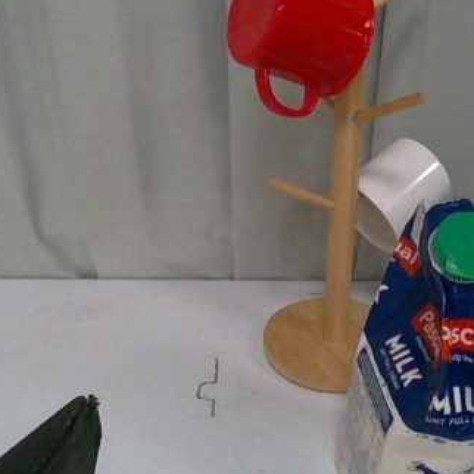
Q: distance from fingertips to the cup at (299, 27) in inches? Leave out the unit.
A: 11.0
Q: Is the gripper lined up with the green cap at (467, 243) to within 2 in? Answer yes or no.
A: no
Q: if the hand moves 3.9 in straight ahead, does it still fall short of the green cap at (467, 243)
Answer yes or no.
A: yes
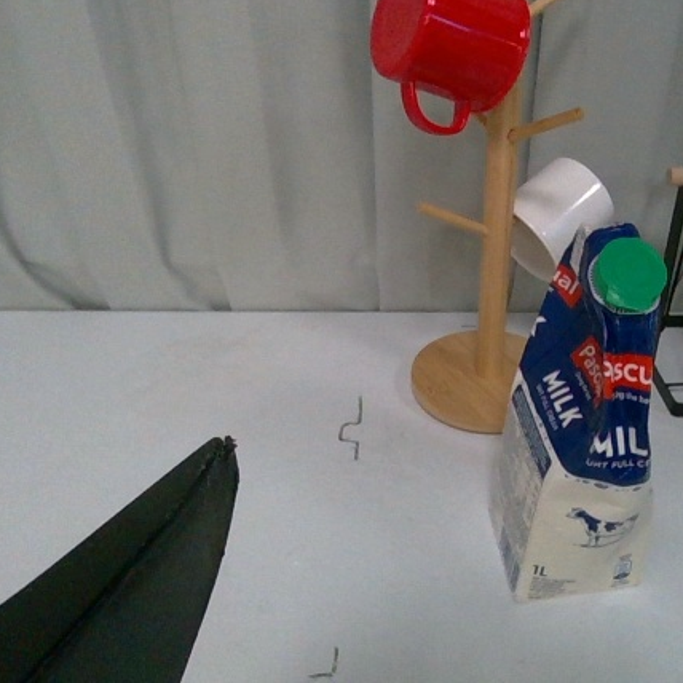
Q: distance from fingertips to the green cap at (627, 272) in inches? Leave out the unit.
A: 7.2
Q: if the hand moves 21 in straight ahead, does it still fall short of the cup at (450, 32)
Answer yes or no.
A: no
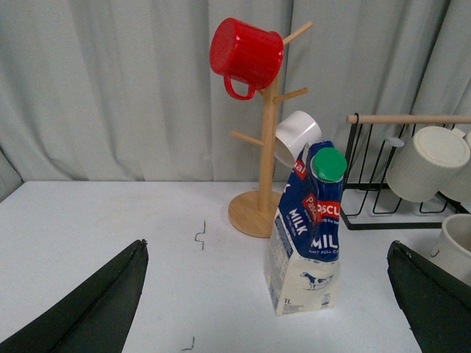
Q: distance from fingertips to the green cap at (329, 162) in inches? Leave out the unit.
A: 7.2
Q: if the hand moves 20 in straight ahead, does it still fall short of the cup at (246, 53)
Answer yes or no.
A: no
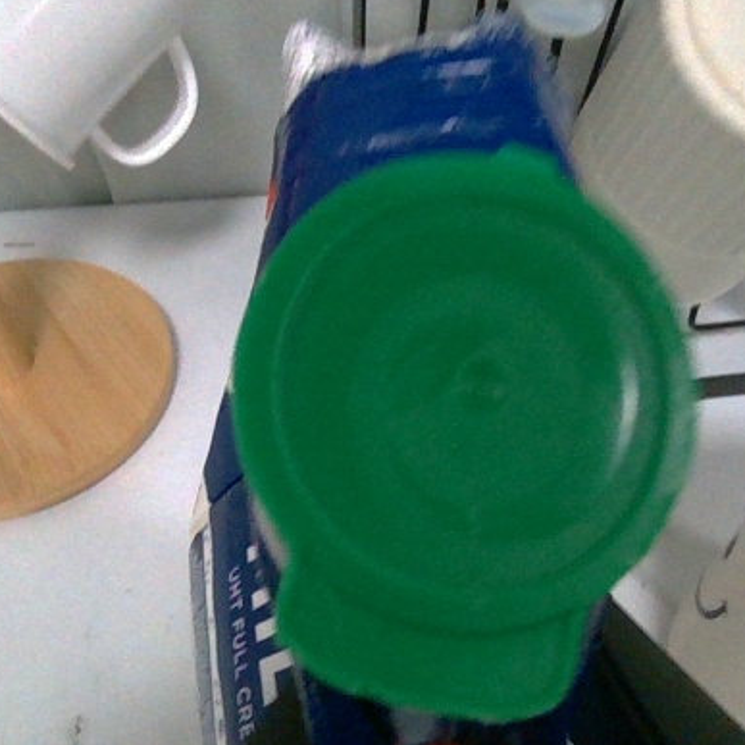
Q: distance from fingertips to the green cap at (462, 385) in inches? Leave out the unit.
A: 1.9
